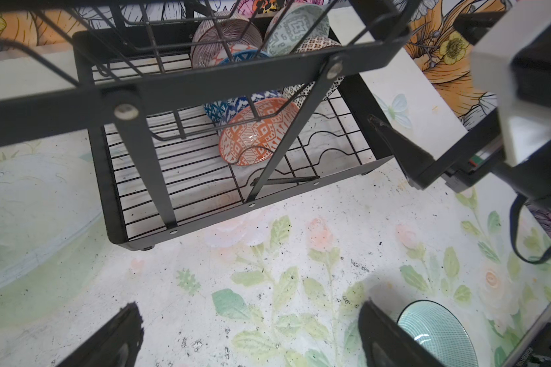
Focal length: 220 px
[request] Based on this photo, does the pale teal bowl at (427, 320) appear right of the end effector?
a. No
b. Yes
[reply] b
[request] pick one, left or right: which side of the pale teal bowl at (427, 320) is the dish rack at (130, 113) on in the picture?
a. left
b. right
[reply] a
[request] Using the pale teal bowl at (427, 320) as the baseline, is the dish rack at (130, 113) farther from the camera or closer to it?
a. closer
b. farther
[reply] a
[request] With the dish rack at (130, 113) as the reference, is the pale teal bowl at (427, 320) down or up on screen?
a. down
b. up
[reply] a
